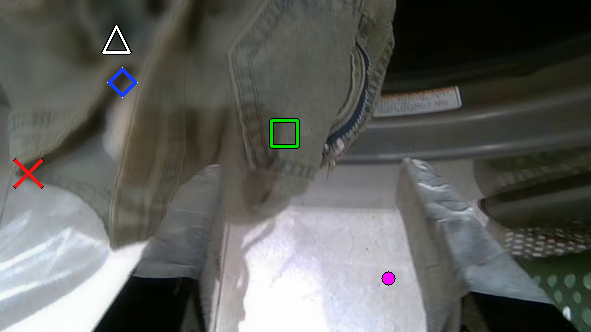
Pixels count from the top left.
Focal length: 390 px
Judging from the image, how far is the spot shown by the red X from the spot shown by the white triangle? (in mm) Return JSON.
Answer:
{"value_mm": 109}
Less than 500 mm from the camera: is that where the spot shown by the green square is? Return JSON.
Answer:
{"value": true}
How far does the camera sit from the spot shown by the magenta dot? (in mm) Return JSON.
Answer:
{"value_mm": 643}
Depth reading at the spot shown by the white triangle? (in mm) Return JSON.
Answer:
{"value_mm": 184}
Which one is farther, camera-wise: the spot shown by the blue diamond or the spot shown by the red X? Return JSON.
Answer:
{"value": "spot shown by the red X"}
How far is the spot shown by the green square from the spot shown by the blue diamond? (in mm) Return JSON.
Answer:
{"value_mm": 81}
